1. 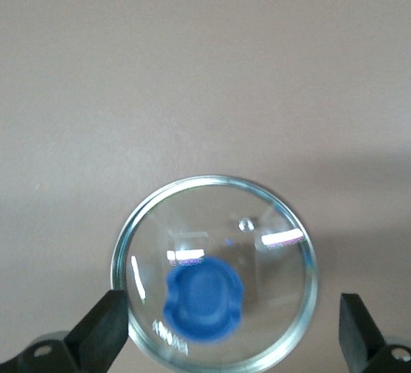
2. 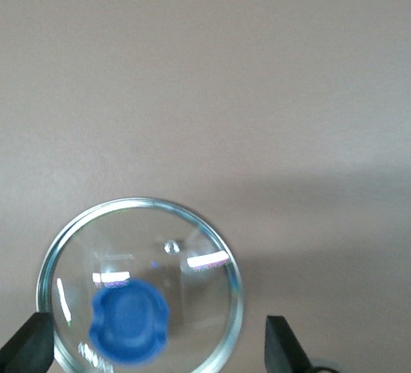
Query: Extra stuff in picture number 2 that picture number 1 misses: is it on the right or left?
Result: Right
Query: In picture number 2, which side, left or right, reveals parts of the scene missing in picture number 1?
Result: Right
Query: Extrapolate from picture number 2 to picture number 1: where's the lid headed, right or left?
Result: Right
